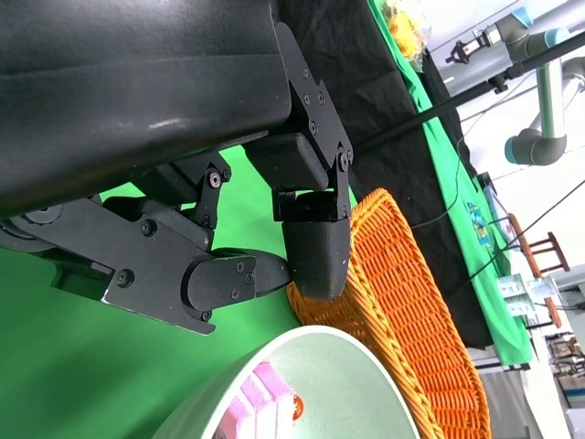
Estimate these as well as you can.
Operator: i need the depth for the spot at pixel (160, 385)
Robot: 20.9 cm
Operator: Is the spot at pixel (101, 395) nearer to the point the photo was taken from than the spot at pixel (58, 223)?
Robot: no
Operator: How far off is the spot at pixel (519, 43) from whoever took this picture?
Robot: 121.1 cm
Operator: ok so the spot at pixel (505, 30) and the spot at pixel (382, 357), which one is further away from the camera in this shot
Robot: the spot at pixel (505, 30)
